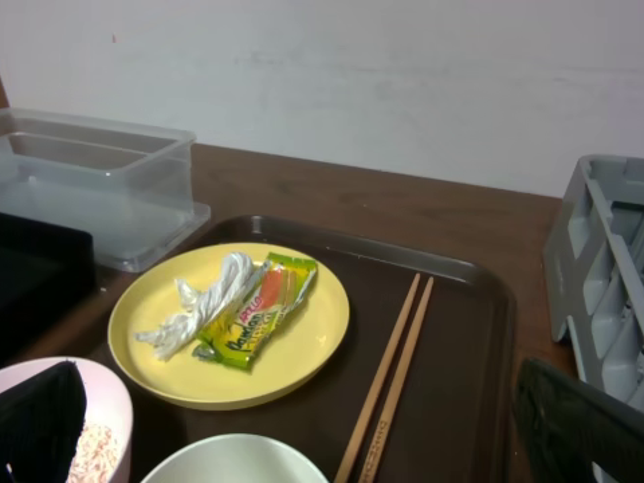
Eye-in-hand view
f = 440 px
Range to the spot at pixel (376, 134)?

61.0 cm.

Work out how much farther the white scrap at (187, 311) lies from the camera than the spot at pixel (502, 396) does.

5.9 cm.

Based on this photo, what's the distance between the spot at pixel (502, 396) and the white scrap at (187, 311)?

24.1 cm.

Give me the range from the camera to the spot at pixel (184, 79).

68.2 cm.

I'd like the distance from the camera to the spot at pixel (344, 34).

56.4 cm.

Which is closer to the camera if you compare the spot at pixel (83, 459) and the spot at pixel (176, 337)?

The spot at pixel (83, 459).

In this picture, how far from the camera is the spot at pixel (212, 157)?

67.1 cm.

